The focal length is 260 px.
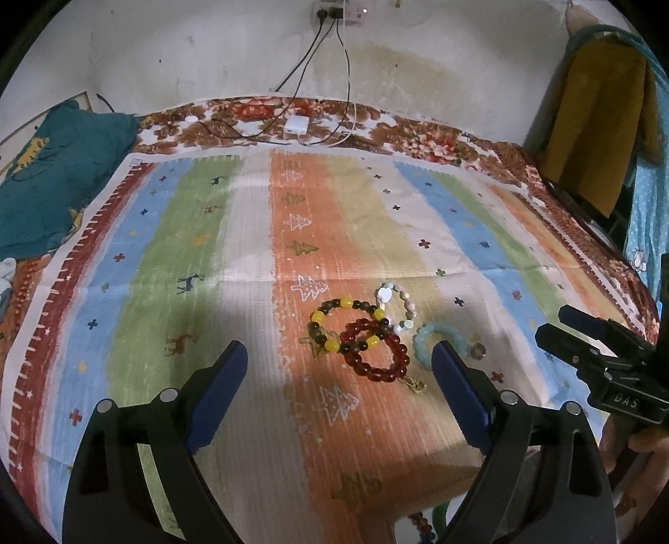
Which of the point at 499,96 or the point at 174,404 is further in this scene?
the point at 499,96

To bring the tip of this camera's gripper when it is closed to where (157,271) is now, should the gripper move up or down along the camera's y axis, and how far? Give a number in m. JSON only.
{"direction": "up", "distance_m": 0.041}

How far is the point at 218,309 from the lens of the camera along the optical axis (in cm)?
24.9

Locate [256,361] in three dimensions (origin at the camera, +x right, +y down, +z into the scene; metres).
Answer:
(-0.076, 0.078, 0.219)

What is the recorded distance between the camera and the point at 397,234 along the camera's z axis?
40.3 centimetres

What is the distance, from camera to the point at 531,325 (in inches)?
12.33

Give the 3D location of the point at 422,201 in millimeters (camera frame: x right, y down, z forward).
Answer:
(176, -157, 504)

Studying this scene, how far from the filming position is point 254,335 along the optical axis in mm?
237

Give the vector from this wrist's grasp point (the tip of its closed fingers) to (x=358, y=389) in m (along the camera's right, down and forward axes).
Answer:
(0.018, 0.069, 0.088)

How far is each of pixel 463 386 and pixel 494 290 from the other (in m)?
0.334

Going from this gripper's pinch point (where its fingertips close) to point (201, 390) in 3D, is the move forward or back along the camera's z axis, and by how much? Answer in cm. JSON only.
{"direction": "back", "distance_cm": 5.9}

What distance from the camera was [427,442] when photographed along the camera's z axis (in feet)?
0.617

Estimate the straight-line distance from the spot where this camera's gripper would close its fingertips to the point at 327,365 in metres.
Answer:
0.112

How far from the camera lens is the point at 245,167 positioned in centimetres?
47.5

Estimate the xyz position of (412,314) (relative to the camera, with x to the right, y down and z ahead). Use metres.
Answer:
(0.087, 0.045, 0.293)

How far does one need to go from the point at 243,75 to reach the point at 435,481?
108.3 centimetres

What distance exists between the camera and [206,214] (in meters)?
0.354

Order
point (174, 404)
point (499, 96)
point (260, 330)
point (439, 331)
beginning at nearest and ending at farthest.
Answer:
1. point (174, 404)
2. point (260, 330)
3. point (439, 331)
4. point (499, 96)

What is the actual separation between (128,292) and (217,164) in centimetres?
35.4

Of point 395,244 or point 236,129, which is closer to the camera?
point 395,244

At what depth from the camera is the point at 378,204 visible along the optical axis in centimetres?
46.0

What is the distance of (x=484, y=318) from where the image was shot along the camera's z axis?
0.305 metres

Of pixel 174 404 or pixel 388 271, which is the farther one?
pixel 388 271

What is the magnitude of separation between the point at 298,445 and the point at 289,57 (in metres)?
1.004

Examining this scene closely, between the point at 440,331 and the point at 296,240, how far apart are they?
0.728 feet

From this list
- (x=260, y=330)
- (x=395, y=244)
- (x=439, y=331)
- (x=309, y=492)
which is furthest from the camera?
(x=395, y=244)

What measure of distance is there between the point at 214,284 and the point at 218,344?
0.253 feet
